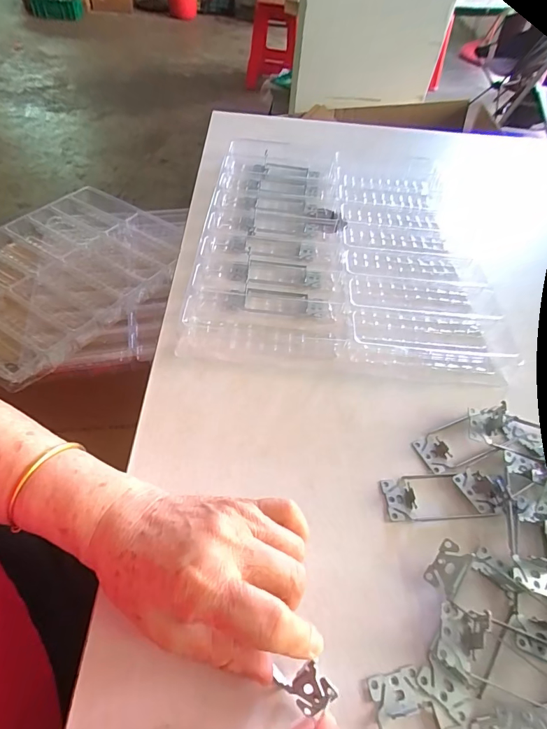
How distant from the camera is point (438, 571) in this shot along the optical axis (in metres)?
0.274

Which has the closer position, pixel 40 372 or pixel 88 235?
pixel 40 372

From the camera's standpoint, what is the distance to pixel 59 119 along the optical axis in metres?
2.283

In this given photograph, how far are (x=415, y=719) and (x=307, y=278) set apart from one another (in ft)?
1.296

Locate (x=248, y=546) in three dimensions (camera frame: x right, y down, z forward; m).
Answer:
(-0.014, 0.105, 0.227)

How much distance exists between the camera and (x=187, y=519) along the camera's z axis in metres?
0.240

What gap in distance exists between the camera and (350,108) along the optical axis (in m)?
1.392

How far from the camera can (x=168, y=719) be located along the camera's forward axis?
22.5 centimetres

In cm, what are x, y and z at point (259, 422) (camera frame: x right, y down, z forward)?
(-1.3, 5.1, 35.1)

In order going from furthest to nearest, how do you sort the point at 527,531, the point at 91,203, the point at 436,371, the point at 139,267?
the point at 91,203 > the point at 139,267 > the point at 436,371 > the point at 527,531

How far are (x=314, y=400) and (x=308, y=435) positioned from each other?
0.124 feet

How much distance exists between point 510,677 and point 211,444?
257mm

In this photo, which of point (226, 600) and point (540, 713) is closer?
point (226, 600)

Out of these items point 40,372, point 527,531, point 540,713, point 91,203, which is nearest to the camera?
point 540,713

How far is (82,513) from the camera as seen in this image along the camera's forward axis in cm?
25.0

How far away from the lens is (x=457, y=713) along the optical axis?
23.5cm

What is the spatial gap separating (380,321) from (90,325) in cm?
48.5

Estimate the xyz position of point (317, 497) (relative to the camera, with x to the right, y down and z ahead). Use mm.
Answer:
(35, 105, 311)

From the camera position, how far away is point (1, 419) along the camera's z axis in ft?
0.941

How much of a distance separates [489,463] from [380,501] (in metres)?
0.107

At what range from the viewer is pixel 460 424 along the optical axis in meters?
0.361

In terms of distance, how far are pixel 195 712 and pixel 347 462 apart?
7.51 inches

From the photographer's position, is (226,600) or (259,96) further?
(259,96)
